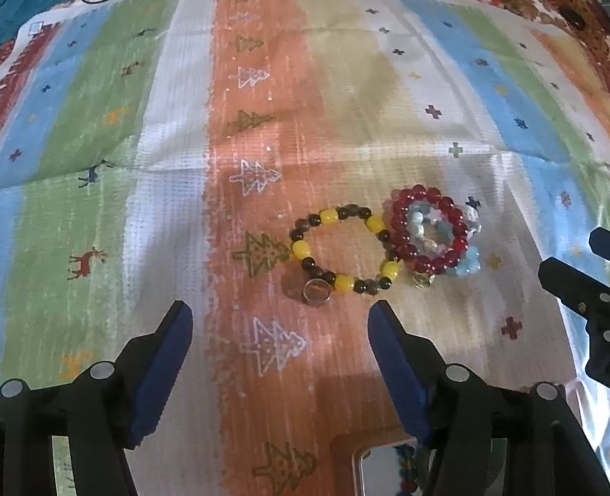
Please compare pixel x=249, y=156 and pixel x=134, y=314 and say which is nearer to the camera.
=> Pixel x=134, y=314.
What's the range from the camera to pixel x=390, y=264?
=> 0.243 m.
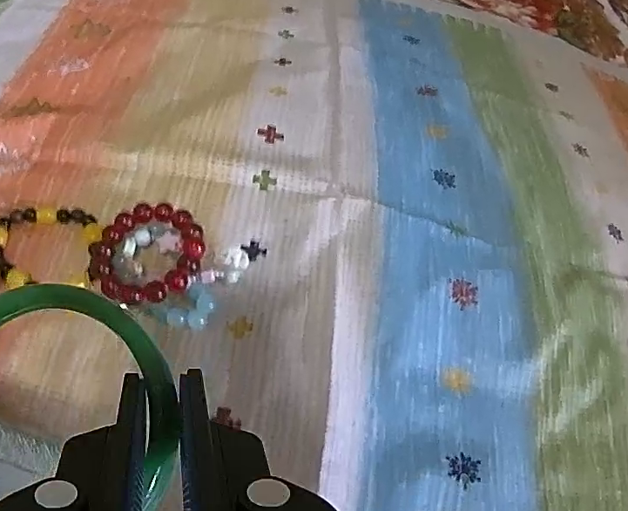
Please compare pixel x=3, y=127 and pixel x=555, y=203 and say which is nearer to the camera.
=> Pixel x=3, y=127.
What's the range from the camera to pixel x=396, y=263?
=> 0.344 m.
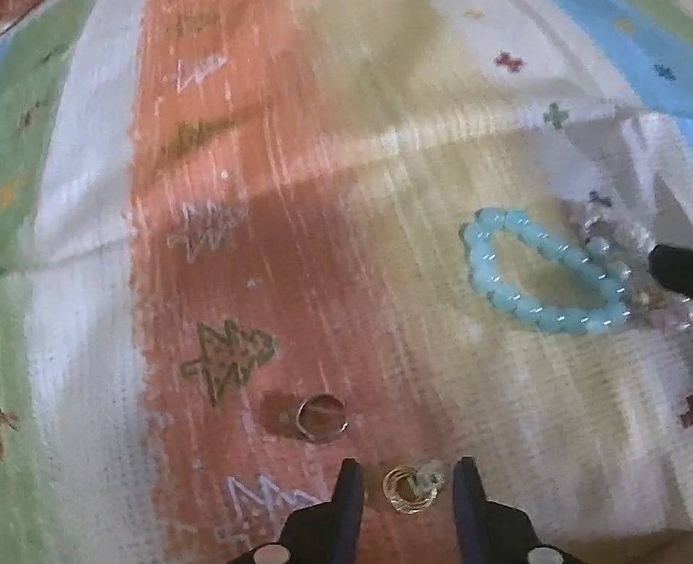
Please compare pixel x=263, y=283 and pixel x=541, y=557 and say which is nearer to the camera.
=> Pixel x=541, y=557.
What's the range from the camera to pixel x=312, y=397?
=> 0.172 m.
